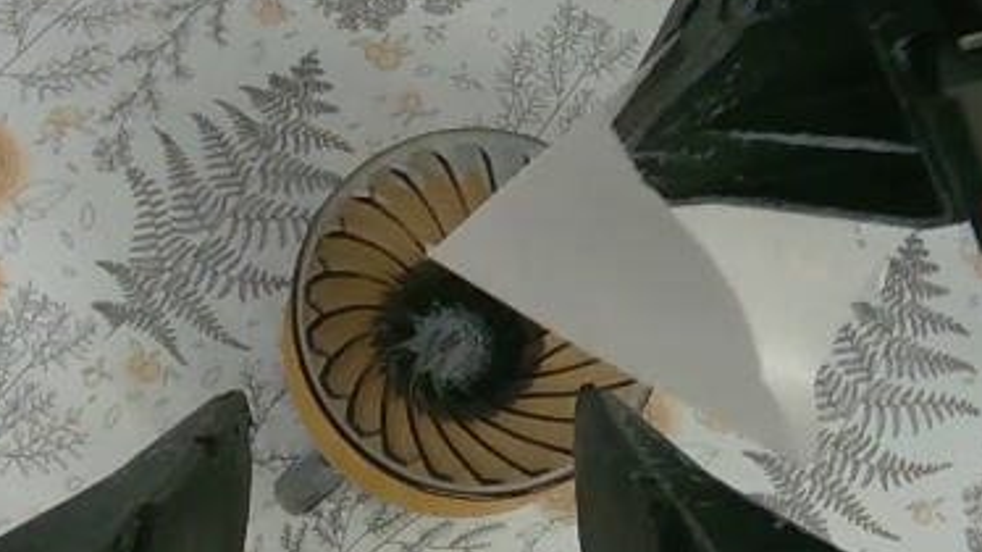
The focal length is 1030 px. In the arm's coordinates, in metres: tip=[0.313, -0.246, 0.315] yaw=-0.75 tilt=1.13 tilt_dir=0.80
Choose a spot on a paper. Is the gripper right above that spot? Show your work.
Paper: at (718, 306)
Where the gripper would land: (385, 504)
Gap right in the picture ≈ 0.075 m
Gap up in the picture ≈ 0.038 m
Picture right, in the arm's axes = (cos(yaw), sin(yaw)) = (cos(-0.75), sin(-0.75)) = (0.732, -0.682)
Picture up, in the arm's axes = (-sin(yaw), cos(yaw)) = (0.682, 0.732)
Move = gap right × picture right + gap up × picture up = 0.075 × (0.732, -0.682) + 0.038 × (0.682, 0.732) = (0.081, -0.023) m
Goal = tip + move = (0.313, -0.246) + (0.081, -0.023) = (0.394, -0.269) m
Length of the move = √(0.081² + (-0.023)²) = 0.084 m
Lined up (within 0.02 m)? 0.084 ≥ 0.02, so no
